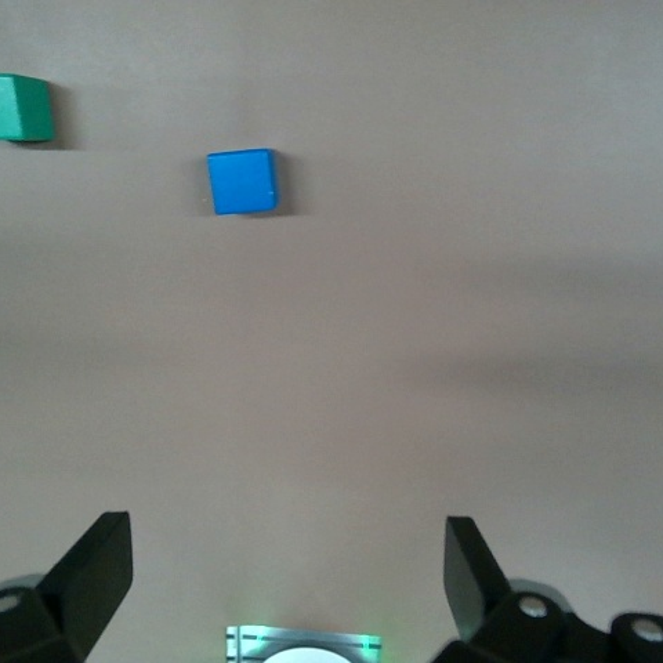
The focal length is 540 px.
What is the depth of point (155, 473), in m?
0.595
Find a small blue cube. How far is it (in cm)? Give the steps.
Pixel: (245, 173)
Endpoints: (211, 185), (277, 178)
Size in pixels = sqrt((277 - 211)**2 + (185 - 178)**2) = 66 px
Real size ~ 5.5 cm
Distance = focal length * real size / size in pixels = 540 * 5.5 / 66 = 45.0 cm
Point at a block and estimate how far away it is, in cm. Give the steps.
Pixel: (4, 107)
Endpoints: (3, 138), (5, 73)
Size in pixels = sqrt((5 - 3)**2 + (138 - 73)**2) = 65 px
Real size ~ 4.9 cm
Distance = focal length * real size / size in pixels = 540 * 4.9 / 65 = 40.7 cm
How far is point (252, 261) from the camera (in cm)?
51.1
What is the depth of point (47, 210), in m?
0.502
